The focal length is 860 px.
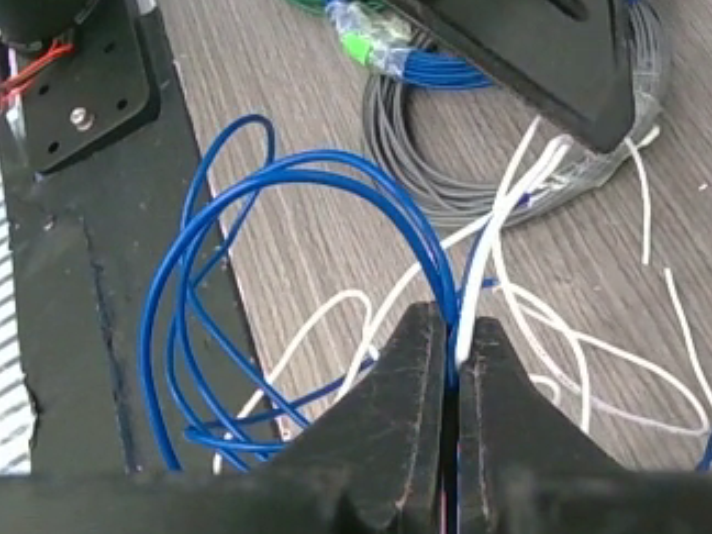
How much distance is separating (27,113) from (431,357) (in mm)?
381

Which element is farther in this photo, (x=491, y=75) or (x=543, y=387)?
(x=543, y=387)

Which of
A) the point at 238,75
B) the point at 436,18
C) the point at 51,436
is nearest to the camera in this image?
the point at 436,18

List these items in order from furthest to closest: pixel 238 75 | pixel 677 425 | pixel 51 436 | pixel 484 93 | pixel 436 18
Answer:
pixel 238 75, pixel 51 436, pixel 484 93, pixel 677 425, pixel 436 18

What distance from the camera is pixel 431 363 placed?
11.4cm

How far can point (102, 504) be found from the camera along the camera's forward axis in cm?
3.6

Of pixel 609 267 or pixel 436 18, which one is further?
pixel 609 267

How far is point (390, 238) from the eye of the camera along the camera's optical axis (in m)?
0.328

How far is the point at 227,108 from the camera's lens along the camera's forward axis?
1.299 ft

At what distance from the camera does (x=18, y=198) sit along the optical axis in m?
0.434

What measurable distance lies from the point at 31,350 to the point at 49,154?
0.097m

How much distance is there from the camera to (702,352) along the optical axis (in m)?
0.257

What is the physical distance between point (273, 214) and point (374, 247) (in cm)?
5.1

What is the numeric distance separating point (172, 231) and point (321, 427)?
296mm

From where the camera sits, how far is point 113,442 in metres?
0.343

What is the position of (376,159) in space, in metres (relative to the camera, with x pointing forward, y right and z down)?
(0.334, 0.009, -0.042)

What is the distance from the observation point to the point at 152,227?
0.385 metres

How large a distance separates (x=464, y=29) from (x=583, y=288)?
125 millimetres

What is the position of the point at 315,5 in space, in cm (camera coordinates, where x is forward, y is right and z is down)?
(38.4, -1.8, -11.7)

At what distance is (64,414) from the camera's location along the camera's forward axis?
362 millimetres

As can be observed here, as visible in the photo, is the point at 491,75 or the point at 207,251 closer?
the point at 491,75

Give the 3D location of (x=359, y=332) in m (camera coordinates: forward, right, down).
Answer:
(0.319, 0.002, 0.024)

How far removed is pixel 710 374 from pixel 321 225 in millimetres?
160
